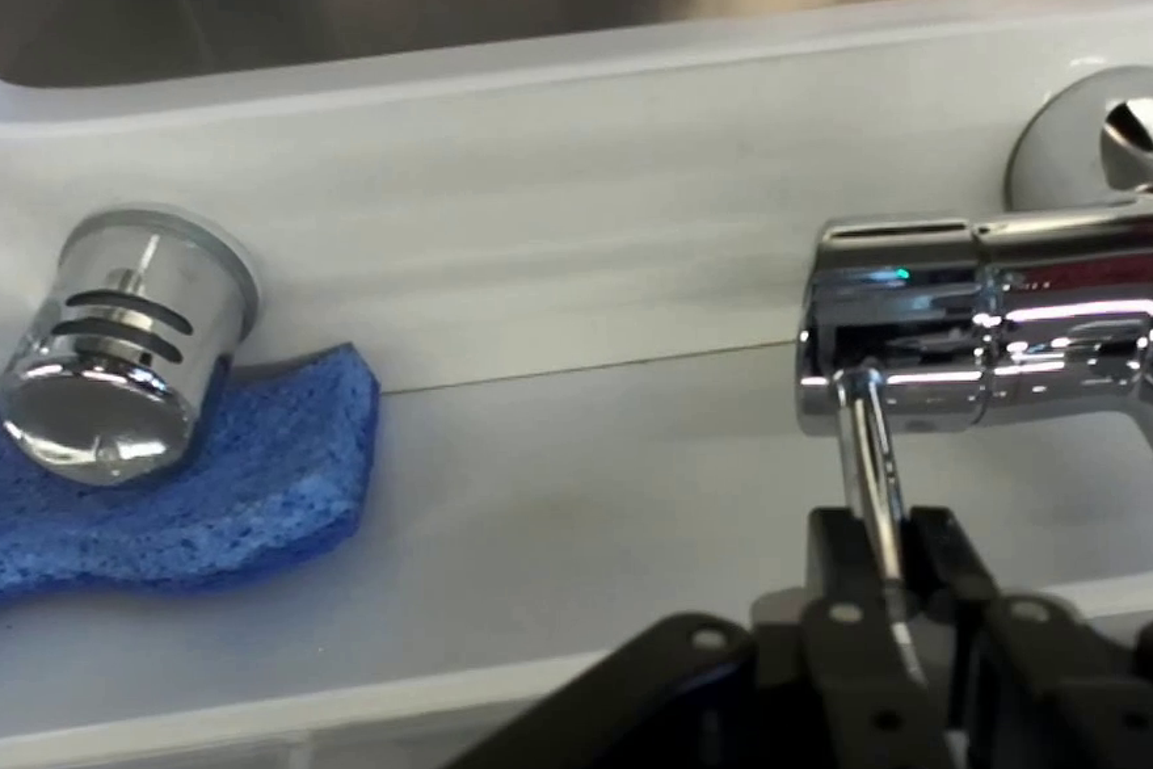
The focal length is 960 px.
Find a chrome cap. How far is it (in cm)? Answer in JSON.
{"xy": [101, 398], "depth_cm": 20.8}
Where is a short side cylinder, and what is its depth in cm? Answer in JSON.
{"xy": [972, 327], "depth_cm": 20.1}
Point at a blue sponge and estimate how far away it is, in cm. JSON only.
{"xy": [291, 450], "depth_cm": 23.8}
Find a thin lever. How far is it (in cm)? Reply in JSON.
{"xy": [866, 442], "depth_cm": 18.9}
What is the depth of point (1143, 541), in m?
0.236
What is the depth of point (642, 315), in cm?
27.9
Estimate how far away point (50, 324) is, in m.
0.209
